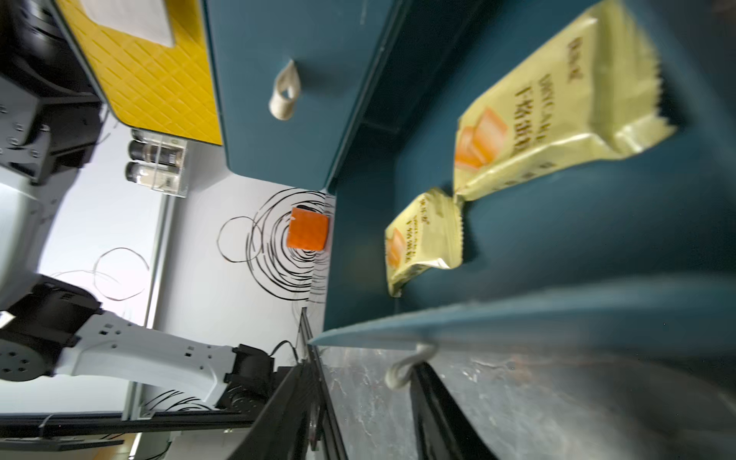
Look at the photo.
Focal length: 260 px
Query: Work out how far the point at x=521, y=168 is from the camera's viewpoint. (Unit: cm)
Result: 9.6
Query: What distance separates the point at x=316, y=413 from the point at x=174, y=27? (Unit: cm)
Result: 43.9
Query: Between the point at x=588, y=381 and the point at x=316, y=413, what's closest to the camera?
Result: point at x=588, y=381
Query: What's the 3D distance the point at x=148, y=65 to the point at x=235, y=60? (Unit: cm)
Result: 6.6
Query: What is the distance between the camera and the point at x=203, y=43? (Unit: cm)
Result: 13.0
